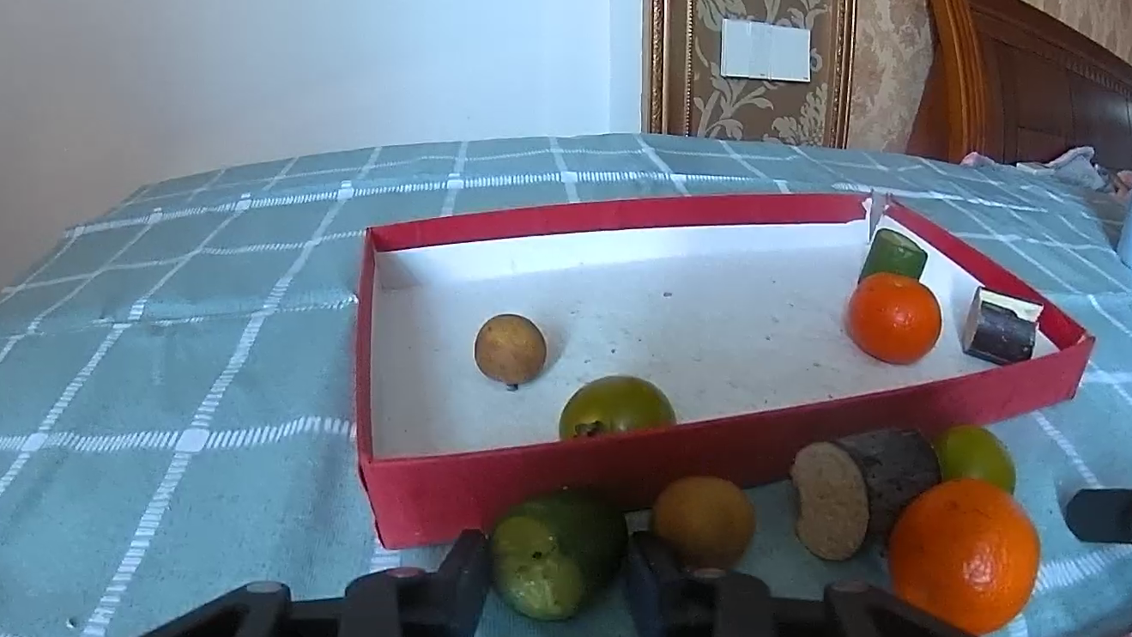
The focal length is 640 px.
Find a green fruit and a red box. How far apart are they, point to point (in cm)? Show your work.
Green fruit: pixel (612, 405), depth ≈ 18.4 cm
Red box: pixel (426, 498), depth ≈ 16.6 cm
Offset in the image plane ≈ 5.6 cm
Depth offset = 18.4 − 16.6 = 1.8 cm
Straight-line distance = √(offset in the image plane² + depth offset²) = √(5.6² + 1.8²) = 5.9 cm
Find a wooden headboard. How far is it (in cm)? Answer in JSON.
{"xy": [1017, 83], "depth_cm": 98.7}
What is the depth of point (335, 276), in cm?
34.0
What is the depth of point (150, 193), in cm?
55.6
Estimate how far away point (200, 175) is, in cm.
59.6
